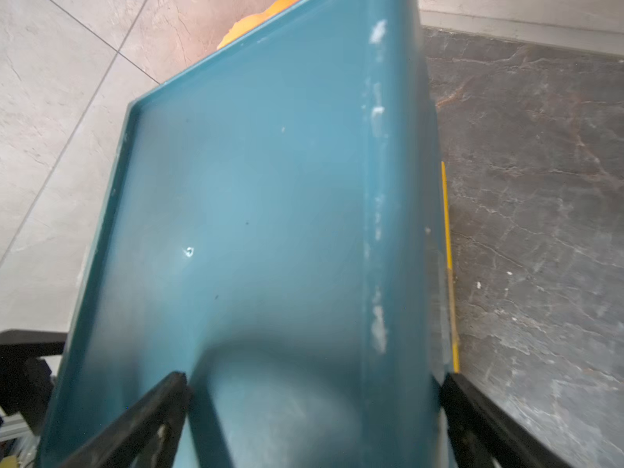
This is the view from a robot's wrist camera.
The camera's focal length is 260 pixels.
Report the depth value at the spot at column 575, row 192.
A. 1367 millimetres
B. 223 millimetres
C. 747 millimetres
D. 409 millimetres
B. 223 millimetres
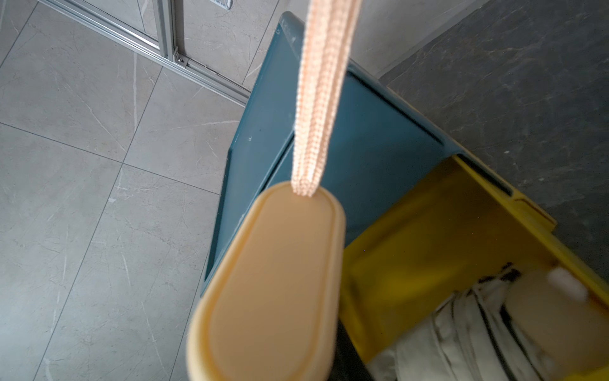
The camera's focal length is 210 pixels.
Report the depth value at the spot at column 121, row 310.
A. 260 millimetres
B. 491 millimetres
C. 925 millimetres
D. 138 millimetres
B. 491 millimetres
